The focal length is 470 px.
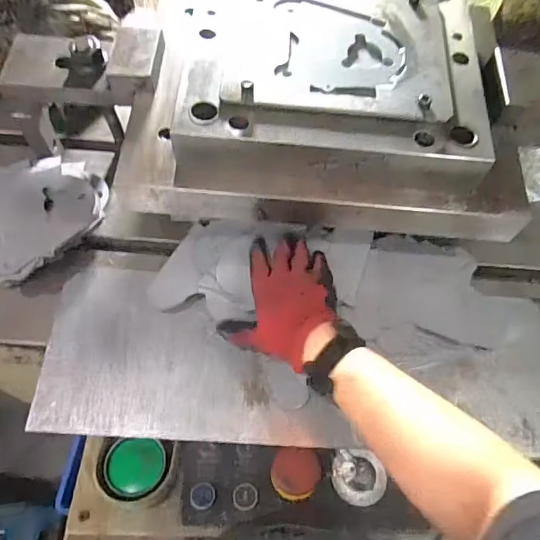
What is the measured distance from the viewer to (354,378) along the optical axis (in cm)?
38.9

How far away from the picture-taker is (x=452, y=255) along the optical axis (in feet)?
1.956

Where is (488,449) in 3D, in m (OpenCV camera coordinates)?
(0.164, 0.135, 0.346)

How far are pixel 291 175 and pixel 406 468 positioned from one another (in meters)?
0.299

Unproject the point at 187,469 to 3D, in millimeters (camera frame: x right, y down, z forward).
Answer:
(-100, 245, 572)

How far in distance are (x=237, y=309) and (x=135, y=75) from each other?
0.952 ft

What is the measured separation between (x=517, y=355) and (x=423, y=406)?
10.60 inches

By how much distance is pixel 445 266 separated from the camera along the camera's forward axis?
1.928ft

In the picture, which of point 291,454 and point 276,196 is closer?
point 276,196

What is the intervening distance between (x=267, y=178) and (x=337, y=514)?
40.6 cm

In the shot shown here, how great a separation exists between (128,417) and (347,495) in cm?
27.9

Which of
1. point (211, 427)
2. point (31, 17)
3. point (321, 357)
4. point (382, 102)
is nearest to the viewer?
point (321, 357)

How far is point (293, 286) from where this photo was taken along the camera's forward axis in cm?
49.1

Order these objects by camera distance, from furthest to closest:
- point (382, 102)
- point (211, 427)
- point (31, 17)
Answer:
point (31, 17), point (211, 427), point (382, 102)

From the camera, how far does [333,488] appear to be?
570mm

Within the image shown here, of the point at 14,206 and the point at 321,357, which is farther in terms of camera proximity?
the point at 14,206

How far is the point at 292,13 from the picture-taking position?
53.2cm

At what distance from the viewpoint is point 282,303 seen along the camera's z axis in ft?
1.569

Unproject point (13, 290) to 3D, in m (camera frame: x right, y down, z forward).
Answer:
(-0.314, 0.026, 0.583)

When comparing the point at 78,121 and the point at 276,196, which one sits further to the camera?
the point at 78,121

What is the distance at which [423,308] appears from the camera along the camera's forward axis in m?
0.574

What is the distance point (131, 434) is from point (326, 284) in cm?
27.3

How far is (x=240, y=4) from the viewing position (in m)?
0.538
